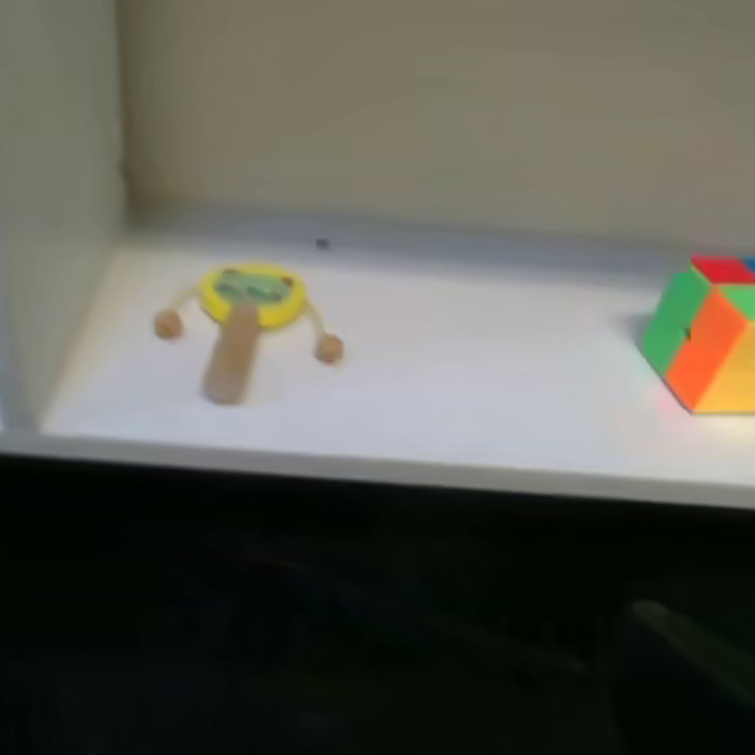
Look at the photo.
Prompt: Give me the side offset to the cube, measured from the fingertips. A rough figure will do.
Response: right 177 mm

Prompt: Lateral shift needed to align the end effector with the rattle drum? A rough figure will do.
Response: left 18 mm

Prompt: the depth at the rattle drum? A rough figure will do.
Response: 313 mm

